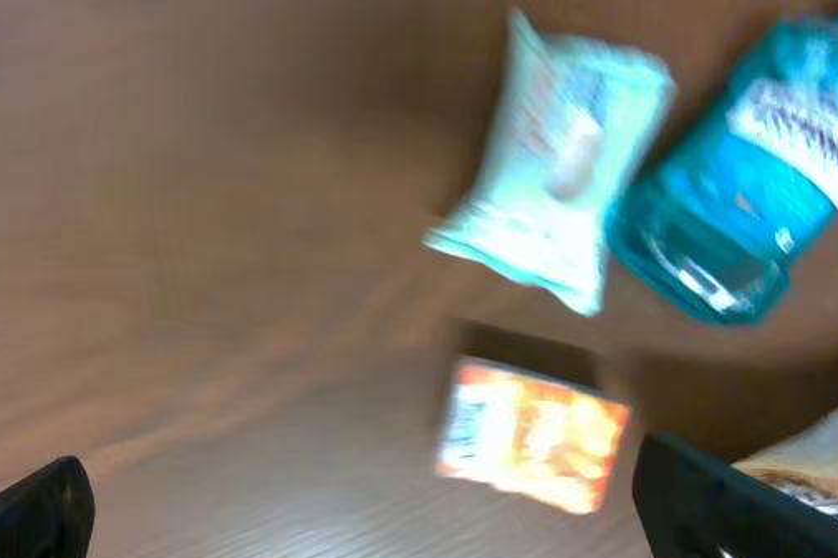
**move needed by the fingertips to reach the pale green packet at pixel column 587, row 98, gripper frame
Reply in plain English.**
For the jaws to reach the pale green packet at pixel column 587, row 98, they need to travel 11.2 cm right, 5.1 cm up and 19.9 cm forward.

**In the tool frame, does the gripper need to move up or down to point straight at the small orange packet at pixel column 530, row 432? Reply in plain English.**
To aim directly at the small orange packet at pixel column 530, row 432, the end effector must shift, in its own frame, down.

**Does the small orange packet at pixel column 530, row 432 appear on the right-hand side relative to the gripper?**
yep

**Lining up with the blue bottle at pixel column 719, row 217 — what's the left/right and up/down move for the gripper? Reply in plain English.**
The planar move that aligns the end effector with the blue bottle is 16.8 cm right and 0.3 cm up.

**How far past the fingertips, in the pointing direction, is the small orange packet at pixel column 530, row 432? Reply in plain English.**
For the fingertips to be even with the small orange packet at pixel column 530, row 432, the arm must advance 13.0 cm.

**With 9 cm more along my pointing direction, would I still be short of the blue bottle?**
yep

